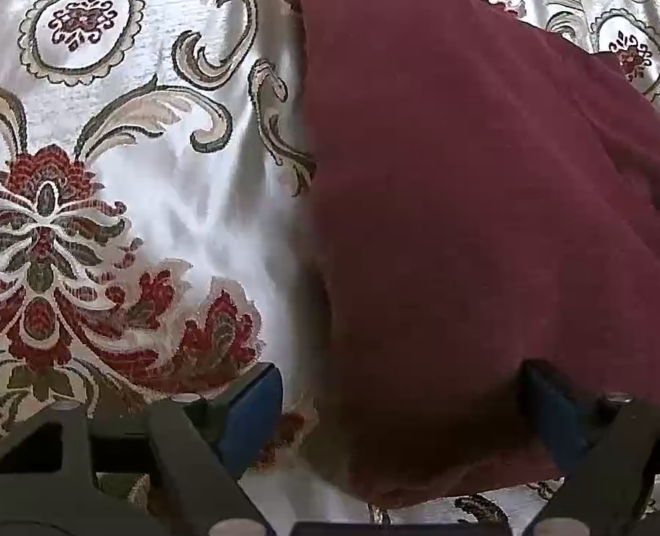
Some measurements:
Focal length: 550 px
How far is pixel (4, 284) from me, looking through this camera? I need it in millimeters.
~176 millimeters
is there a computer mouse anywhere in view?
no, there's no computer mouse in view.
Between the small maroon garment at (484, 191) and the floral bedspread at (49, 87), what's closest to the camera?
the small maroon garment
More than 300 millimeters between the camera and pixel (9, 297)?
no
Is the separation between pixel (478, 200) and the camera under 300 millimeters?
yes
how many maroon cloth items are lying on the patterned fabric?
there's one maroon cloth item.
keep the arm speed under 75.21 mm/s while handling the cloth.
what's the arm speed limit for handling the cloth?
75.21 mm/s
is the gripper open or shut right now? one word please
open
